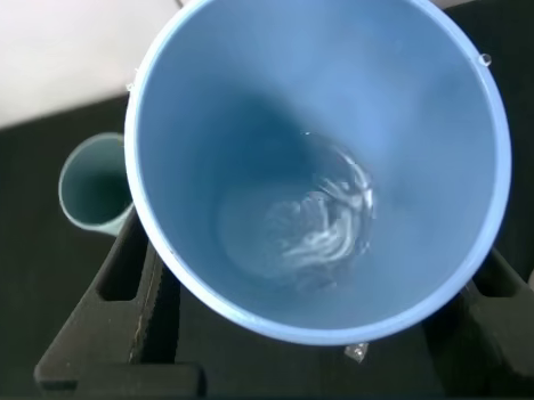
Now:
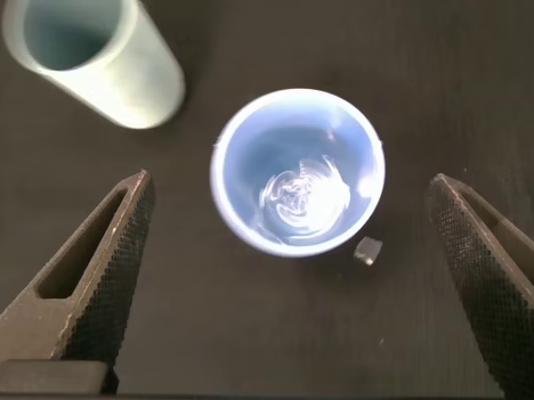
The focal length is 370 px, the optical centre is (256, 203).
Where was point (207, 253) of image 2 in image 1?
[215, 349]
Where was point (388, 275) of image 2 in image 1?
[376, 373]
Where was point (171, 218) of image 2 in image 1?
[185, 316]
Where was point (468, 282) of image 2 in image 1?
on the gripper
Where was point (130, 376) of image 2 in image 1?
out of view
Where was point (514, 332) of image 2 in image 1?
on the gripper
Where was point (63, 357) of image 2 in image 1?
on the gripper
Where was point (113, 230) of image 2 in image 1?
on the gripper
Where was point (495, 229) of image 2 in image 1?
on the gripper
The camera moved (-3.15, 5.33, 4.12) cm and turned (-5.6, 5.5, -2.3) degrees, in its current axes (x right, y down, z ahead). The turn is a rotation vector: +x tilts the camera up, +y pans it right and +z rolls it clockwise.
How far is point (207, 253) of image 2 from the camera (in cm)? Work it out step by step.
In image 1: (215, 349)
Lens distortion: small
Corrected for the turn = (215, 349) rotated by (5.6, -5.5, 2.3) degrees = (175, 308)
Shift in y = 308 − 253 = 55 px
Pixels from centre = 308 − 203 = 105 px
Depth = (focal length × move down − pixels from centre × move ahead) / shift = (370 × 5.33 − 105 × 4.12) / 55 = (1972.1 − 432.6) / 55 = 1539.5 / 55 = 28.0 cm
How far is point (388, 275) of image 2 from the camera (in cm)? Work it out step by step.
In image 1: (376, 373)
Lens distortion: small
Corrected for the turn = (376, 373) rotated by (5.6, -5.5, 2.3) degrees = (328, 331)
Shift in x = 328 − 388 = -60 px
Pixels from centre = 328 − 256 = 72 px
Depth = (focal length × move right − pixels from centre × move ahead) / shift = (370 × (-3.15) − 72 × 4.12) / (-60) = (-1165.5 − 296.64) / (-60) = -1462.14 / (-60) = 24.4 cm
